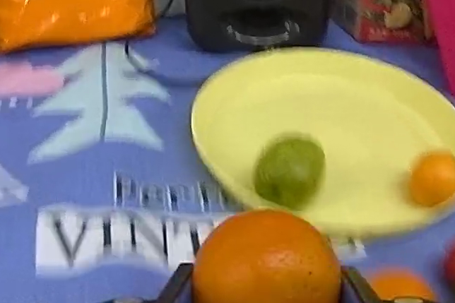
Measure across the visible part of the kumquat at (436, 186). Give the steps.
Actual size ≈ 3.3 cm
Edges: (436, 152), (436, 208)
Size in pixels = 208 − 152 = 56 px
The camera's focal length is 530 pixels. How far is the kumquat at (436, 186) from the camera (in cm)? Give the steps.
Depth = focal length × actual size ÷ size in pixels = 530 × 3.3 ÷ 56 = 31.2 cm
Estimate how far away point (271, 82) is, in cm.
38.9
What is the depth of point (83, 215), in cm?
25.9
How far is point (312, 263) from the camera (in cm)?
13.1
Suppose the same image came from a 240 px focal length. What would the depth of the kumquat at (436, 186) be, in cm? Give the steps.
Depth = focal length × actual size ÷ size in pixels = 240 × 3.3 ÷ 56 = 14.1 cm
